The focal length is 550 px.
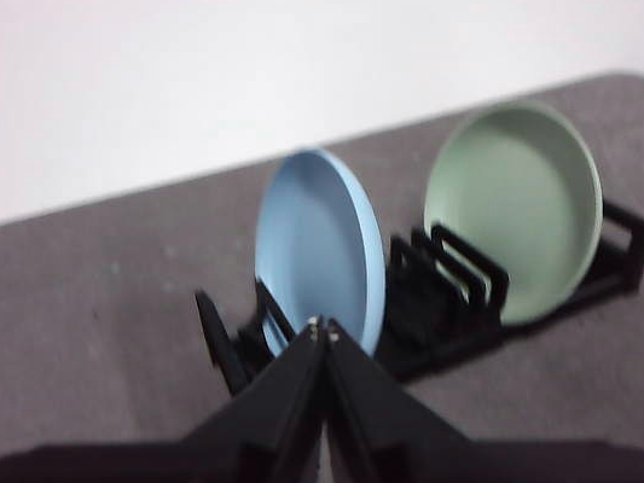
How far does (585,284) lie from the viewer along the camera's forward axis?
0.528 m

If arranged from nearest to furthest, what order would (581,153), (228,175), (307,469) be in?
(307,469), (581,153), (228,175)

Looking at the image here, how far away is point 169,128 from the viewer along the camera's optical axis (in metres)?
0.783

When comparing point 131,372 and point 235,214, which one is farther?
point 235,214

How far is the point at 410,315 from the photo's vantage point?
503mm

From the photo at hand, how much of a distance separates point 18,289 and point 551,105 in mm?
845

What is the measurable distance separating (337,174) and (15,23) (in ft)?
1.653

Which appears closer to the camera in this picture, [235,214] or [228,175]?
[235,214]

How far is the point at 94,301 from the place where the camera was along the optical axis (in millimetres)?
585

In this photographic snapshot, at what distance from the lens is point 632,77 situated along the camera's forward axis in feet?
3.330

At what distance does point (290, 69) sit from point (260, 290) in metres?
0.450

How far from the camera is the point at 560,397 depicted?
438 millimetres

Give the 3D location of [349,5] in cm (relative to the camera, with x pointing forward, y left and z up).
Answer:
(79.0, -4.0, 34.3)

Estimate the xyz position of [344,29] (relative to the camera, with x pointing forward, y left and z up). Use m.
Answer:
(0.807, -0.034, 0.315)

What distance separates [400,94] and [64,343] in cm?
62.9

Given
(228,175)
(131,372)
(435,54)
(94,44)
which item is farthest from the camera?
(435,54)

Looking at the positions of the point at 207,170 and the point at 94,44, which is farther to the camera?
the point at 207,170

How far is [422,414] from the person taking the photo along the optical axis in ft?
0.287

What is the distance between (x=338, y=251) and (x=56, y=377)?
0.286m

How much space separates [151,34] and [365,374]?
712 millimetres

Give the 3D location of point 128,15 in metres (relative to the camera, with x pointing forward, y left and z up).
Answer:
(0.686, 0.243, 0.285)

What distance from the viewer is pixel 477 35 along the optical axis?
90.0 cm

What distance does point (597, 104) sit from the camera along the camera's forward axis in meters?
0.922
